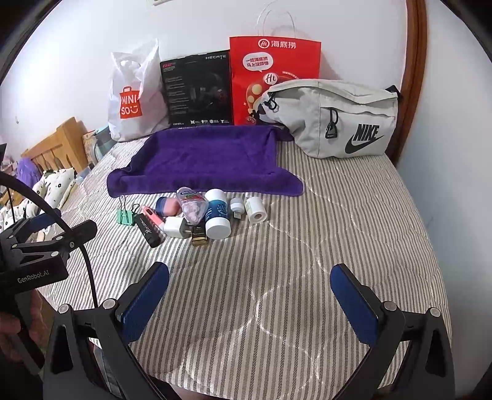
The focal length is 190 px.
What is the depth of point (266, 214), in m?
0.28
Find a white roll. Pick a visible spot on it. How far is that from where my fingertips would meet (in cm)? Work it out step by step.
Where the fingertips would meet: pixel (251, 261), depth ≈ 12.9 cm
White roll: pixel (255, 209), depth ≈ 27.9 cm
Ahead = object depth − fingertip depth = 27.9 − 12.9 = 15.0 cm
Right of the fingertips ≈ 0.7 cm
Down from the fingertips ≈ -3.7 cm
Total distance = √(ahead² + right² + down²) = √(15.0² + 0.7² + (-3.7)²) = 15.5 cm
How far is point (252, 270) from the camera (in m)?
0.24
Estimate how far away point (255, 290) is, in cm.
22.2
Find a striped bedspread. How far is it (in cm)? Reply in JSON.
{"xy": [248, 320], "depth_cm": 19.7}
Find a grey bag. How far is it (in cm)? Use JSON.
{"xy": [339, 118], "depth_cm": 33.2}
